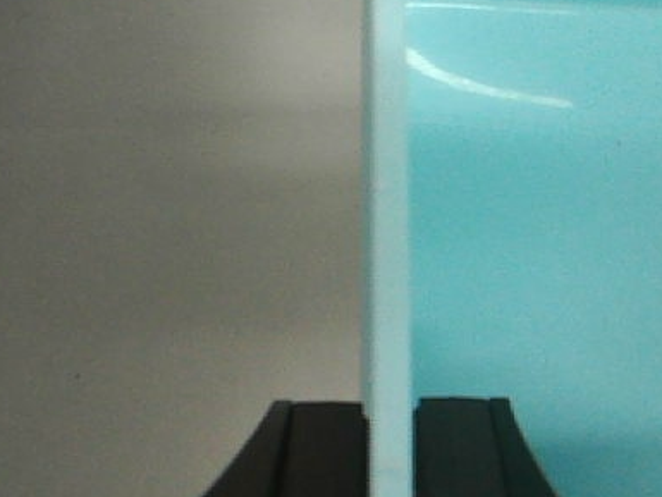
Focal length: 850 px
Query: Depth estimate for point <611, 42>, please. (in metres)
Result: 0.388 metres
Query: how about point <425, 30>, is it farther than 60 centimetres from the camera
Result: No
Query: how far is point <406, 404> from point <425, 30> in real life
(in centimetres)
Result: 31.3 centimetres
